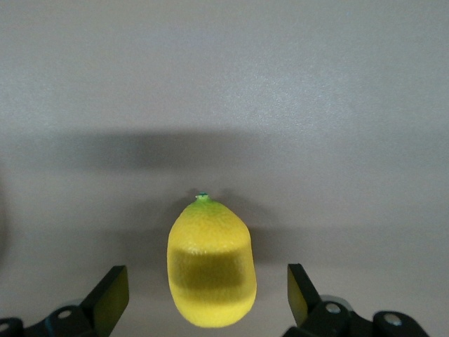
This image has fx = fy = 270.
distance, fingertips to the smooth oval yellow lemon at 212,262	0.005 m
